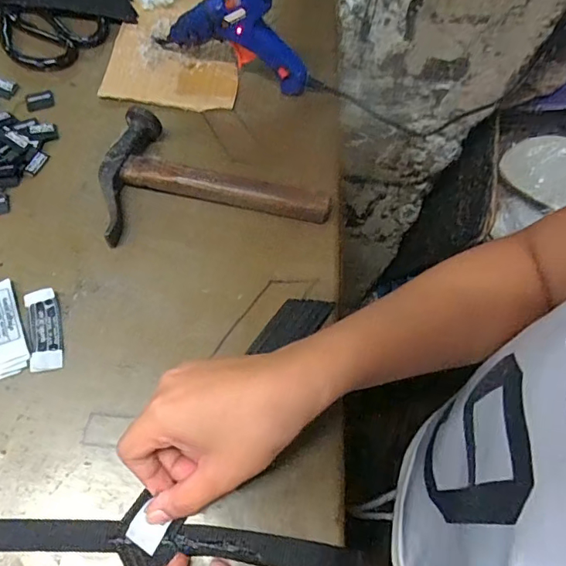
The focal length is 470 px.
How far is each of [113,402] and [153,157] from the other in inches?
7.79

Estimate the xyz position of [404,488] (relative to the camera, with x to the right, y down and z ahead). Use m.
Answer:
(0.098, 0.170, 0.421)

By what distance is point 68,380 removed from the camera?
0.314 meters

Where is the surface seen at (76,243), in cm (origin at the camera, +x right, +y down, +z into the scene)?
(-16.7, -3.2, 36.1)

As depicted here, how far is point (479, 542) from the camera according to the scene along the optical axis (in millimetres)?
282

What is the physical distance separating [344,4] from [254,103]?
8.15 inches

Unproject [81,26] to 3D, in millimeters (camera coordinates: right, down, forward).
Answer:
(-212, -269, 461)

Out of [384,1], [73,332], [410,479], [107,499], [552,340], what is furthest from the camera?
[384,1]

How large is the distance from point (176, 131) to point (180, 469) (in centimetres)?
28.0

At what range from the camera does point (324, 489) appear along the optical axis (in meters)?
0.314

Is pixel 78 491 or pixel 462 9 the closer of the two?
pixel 78 491

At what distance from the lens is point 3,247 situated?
34.8 centimetres

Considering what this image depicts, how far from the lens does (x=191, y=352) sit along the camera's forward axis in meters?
0.336

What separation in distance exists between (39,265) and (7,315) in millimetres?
47

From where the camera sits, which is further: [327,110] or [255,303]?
[327,110]

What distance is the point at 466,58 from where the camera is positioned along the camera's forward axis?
1.717ft

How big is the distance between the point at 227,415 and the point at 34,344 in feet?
0.522

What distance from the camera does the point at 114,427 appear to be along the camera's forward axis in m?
0.306

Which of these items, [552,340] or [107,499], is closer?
[552,340]

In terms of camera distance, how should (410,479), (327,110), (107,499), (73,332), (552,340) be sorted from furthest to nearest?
1. (327,110)
2. (410,479)
3. (73,332)
4. (107,499)
5. (552,340)

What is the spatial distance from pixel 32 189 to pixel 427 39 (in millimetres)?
420

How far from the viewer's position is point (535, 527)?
242mm

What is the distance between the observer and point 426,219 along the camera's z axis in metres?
0.833
